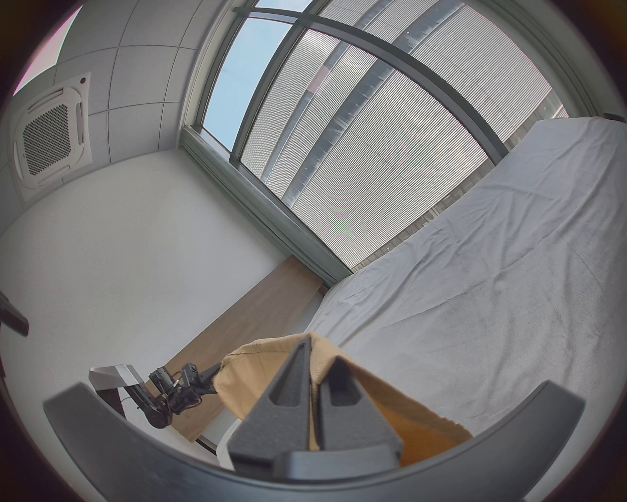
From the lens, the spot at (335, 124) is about 40.1 inches away.
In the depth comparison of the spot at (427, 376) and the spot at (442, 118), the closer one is the spot at (427, 376).
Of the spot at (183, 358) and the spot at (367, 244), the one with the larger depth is the spot at (367, 244).
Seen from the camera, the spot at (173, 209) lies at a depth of 47.8 inches.
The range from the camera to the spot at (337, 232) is 55.2 inches.
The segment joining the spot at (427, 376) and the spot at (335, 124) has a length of 54.5 inches.
